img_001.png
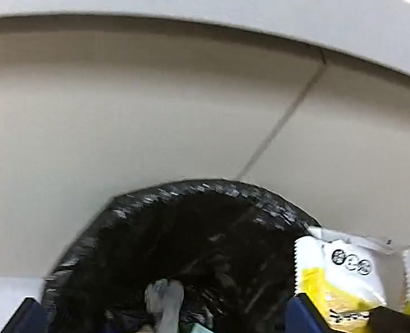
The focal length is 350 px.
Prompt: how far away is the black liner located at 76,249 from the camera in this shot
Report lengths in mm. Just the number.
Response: 227

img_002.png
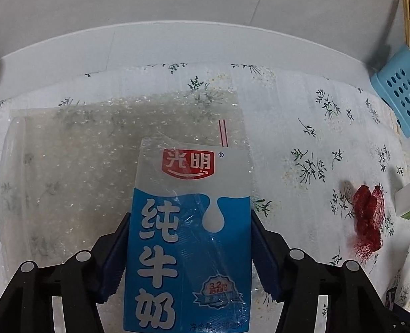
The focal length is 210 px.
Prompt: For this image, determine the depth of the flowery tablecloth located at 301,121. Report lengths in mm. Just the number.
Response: 199

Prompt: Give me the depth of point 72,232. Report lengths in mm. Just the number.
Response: 127

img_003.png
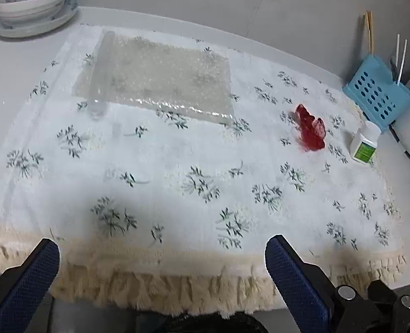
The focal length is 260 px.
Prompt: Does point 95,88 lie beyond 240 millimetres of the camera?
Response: yes

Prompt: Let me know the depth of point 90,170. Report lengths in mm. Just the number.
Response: 247

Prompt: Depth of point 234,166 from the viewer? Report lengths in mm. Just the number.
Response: 310

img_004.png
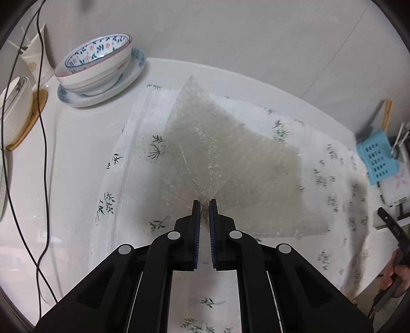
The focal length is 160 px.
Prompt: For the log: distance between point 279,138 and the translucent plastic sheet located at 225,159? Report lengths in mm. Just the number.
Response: 113

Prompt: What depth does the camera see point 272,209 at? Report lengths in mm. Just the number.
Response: 203

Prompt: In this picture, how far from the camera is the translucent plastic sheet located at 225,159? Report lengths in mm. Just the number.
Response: 216

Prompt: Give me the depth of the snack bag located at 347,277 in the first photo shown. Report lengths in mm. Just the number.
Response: 186

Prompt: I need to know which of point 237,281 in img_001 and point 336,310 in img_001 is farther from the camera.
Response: point 237,281 in img_001

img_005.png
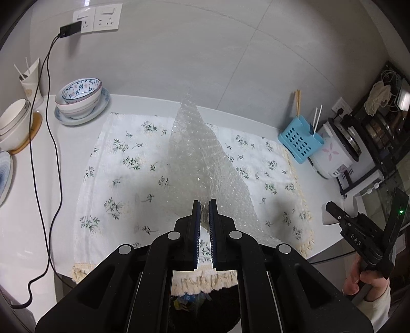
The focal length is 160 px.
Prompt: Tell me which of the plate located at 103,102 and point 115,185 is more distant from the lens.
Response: plate located at 103,102

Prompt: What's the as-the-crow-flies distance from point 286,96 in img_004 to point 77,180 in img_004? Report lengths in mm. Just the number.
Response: 452

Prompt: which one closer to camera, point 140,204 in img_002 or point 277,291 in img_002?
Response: point 277,291 in img_002

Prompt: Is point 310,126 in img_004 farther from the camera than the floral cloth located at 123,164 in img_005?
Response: no

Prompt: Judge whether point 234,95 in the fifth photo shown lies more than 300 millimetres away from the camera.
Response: yes

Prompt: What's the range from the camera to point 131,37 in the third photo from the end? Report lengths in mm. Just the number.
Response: 396

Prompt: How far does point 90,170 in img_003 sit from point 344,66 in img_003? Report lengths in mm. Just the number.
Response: 679

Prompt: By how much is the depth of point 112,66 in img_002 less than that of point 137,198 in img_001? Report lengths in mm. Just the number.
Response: 73

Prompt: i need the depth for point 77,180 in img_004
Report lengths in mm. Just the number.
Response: 171

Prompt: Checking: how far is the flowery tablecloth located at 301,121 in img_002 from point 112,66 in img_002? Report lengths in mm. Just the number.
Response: 211

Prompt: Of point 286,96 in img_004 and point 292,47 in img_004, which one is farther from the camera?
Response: point 286,96 in img_004

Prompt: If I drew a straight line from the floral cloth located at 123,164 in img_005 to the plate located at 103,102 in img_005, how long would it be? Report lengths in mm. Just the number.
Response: 224

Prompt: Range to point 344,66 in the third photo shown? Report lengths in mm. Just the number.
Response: 596

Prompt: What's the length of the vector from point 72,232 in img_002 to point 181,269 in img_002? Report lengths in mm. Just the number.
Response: 98

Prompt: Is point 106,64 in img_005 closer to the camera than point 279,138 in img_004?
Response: no

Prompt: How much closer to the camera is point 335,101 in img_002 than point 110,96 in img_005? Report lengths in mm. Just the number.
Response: 212

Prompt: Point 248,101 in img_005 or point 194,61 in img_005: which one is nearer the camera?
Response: point 194,61 in img_005

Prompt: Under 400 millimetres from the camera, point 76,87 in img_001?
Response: yes

